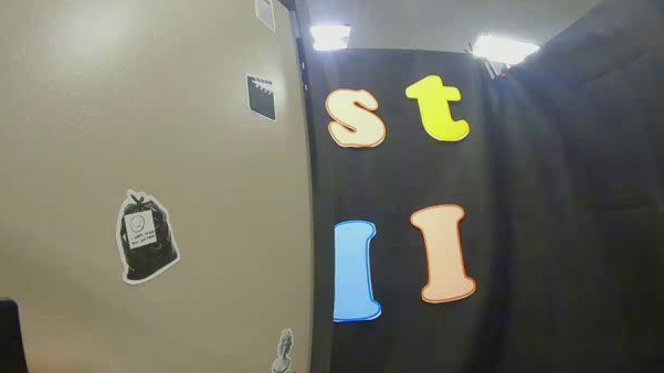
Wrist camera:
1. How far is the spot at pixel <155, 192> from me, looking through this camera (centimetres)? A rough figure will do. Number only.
18
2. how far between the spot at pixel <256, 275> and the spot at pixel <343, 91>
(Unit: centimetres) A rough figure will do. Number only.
105
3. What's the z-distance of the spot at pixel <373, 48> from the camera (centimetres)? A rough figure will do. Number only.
133
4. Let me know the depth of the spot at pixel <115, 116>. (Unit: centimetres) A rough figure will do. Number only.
16
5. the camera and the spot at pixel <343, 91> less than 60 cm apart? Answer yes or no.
no
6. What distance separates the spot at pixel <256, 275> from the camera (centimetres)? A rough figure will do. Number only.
26
